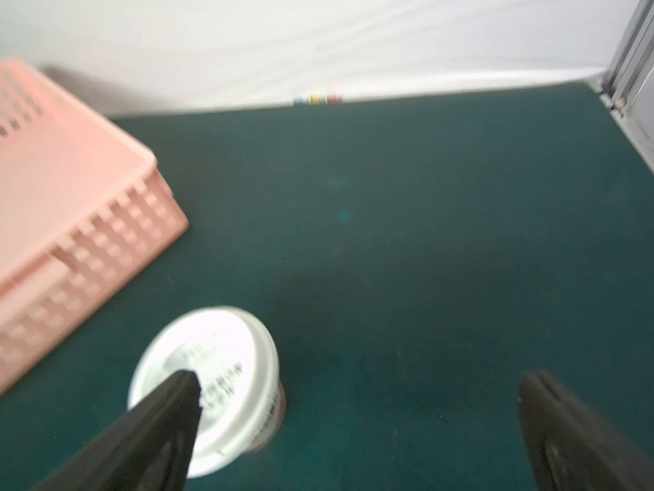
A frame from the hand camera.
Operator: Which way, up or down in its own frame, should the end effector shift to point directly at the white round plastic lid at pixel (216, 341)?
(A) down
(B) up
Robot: A
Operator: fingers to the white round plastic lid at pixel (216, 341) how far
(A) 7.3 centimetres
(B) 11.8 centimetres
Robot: B
